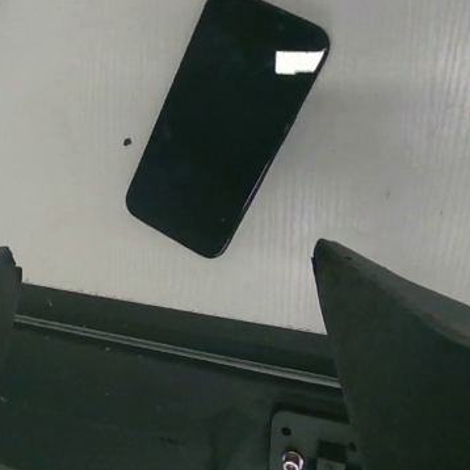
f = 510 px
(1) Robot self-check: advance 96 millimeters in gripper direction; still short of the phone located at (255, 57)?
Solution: yes
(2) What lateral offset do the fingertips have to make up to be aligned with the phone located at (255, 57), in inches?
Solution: right: 1.8 inches
